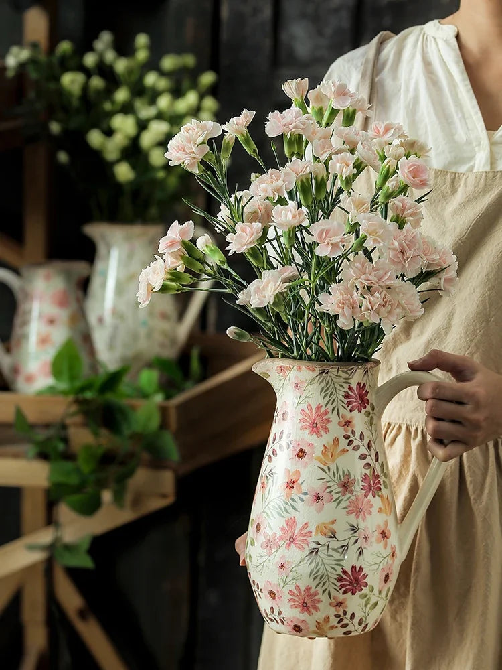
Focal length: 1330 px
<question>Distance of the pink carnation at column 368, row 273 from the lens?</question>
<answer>approximately 121.2 centimetres</answer>
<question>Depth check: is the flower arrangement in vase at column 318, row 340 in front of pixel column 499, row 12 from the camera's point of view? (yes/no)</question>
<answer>yes</answer>
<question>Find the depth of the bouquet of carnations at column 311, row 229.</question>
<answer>approximately 121.1 centimetres</answer>
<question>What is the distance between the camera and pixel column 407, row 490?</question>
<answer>approximately 148.6 centimetres</answer>
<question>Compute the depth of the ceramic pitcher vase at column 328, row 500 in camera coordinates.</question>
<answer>approximately 128.0 centimetres</answer>
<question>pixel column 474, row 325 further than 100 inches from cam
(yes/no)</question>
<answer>no</answer>
